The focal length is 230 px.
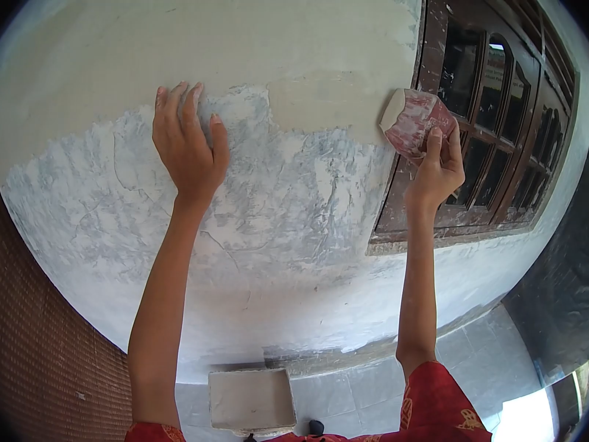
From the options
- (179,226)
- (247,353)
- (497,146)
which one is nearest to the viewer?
(179,226)

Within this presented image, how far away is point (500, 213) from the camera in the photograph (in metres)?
0.554

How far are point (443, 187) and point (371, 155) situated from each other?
125 mm

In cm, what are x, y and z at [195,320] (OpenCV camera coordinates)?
(-28.4, 28.5, 56.2)

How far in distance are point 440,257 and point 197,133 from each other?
65.7 centimetres

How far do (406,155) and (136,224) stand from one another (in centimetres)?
45.2

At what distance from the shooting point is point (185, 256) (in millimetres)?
255

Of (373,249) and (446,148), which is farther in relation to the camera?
(373,249)

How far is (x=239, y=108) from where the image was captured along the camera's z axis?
9.92 inches

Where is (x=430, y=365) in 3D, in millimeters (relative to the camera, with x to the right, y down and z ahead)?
(199, 209, 235)

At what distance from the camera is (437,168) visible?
9.43 inches

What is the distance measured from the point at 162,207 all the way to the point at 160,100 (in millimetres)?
177

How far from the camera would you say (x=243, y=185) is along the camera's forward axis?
322 millimetres

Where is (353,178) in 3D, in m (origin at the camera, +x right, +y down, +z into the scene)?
(0.094, -0.068, 0.349)

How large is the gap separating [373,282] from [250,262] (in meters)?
0.327

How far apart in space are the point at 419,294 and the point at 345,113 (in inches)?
10.87

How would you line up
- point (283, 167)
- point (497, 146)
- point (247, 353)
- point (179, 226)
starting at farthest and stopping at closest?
point (247, 353), point (497, 146), point (283, 167), point (179, 226)

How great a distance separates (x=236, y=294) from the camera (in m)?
0.492

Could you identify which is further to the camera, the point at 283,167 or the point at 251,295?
the point at 251,295

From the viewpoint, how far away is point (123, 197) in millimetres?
289

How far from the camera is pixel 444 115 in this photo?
0.233m

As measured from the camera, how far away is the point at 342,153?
318 millimetres

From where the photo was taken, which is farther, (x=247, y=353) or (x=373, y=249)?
(x=247, y=353)
